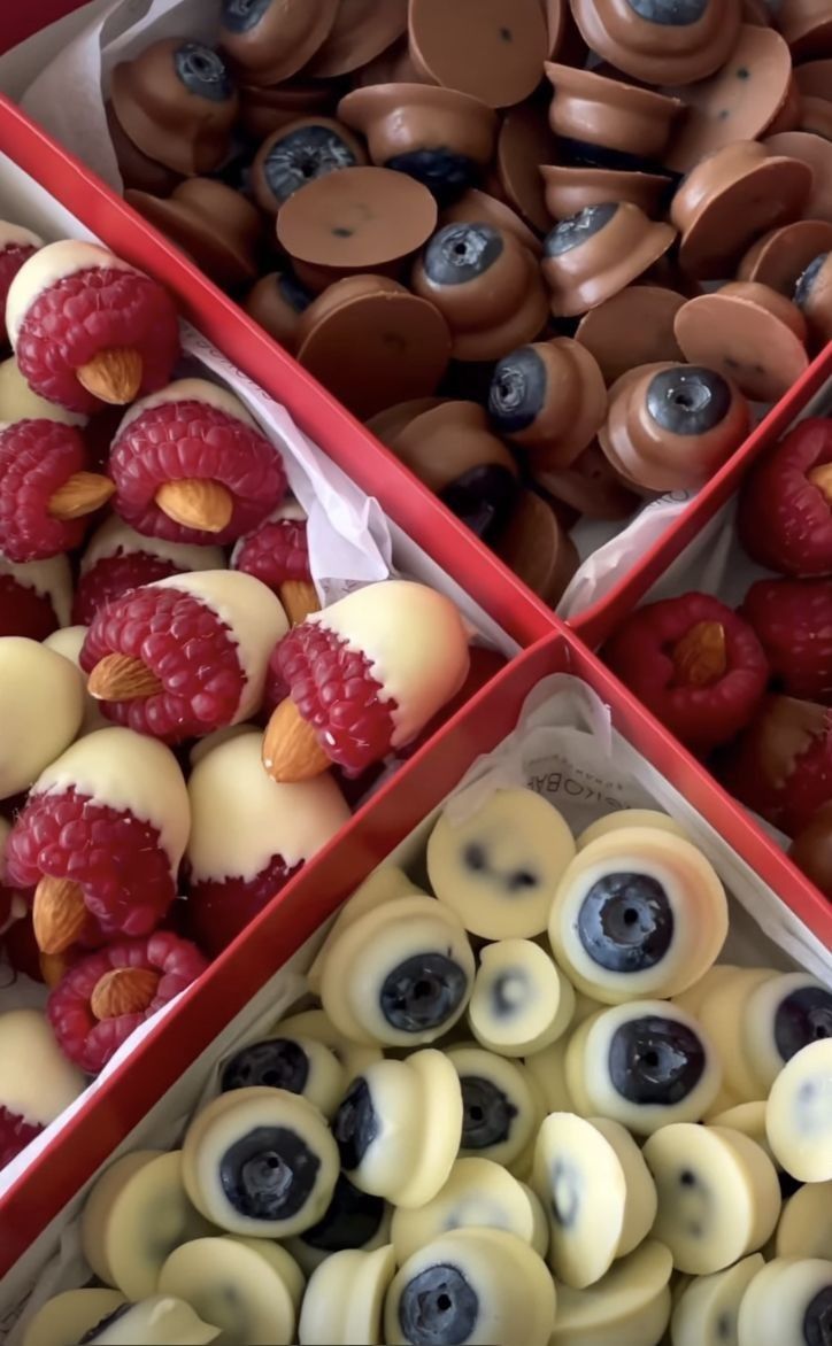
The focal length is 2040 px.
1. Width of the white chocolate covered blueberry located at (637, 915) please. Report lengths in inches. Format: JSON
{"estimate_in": 1}
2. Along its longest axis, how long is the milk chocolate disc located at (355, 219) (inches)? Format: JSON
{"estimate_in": 1}
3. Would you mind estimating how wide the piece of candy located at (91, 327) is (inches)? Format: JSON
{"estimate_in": 1}
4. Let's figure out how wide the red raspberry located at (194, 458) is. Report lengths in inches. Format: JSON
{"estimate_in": 1}
